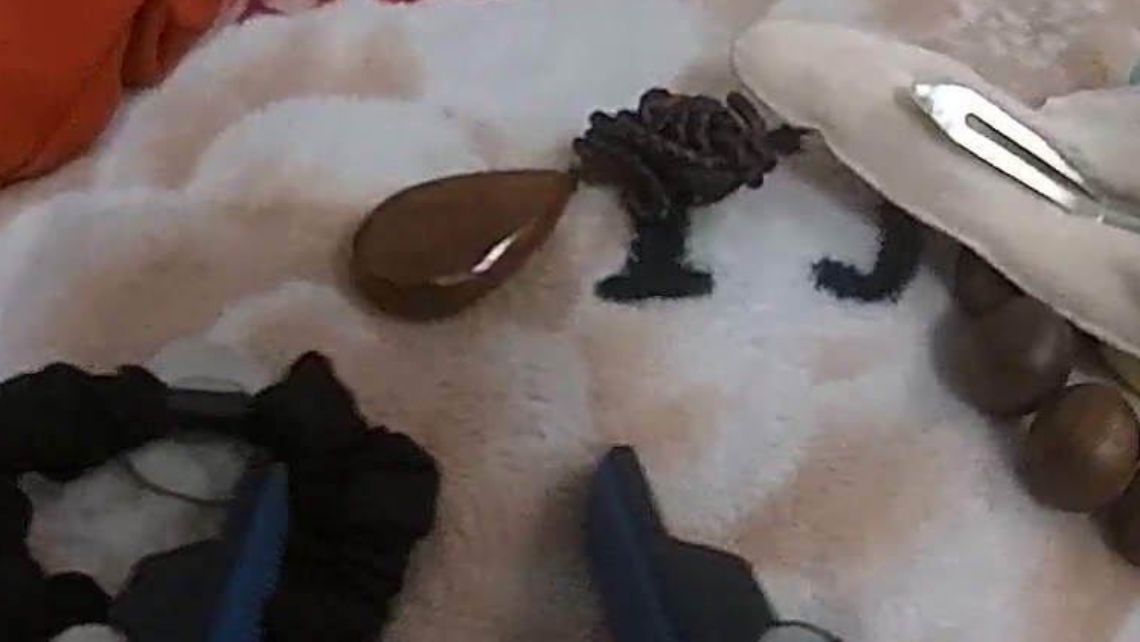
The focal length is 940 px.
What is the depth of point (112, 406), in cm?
12.2
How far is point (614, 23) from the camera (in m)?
0.199
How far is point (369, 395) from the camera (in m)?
0.135
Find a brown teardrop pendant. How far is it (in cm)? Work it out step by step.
Location: (447, 241)
Opposite edges: (351, 263), (554, 229)
Span in pixels = √((554 - 351)² + (263 - 229)²) = 206 px
True span ≈ 3.3 cm
Distance = focal length × true span / span in pixels = 940 × 3.3 / 206 = 15.1 cm
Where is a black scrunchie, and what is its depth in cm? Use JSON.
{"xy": [361, 482], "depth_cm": 11.4}
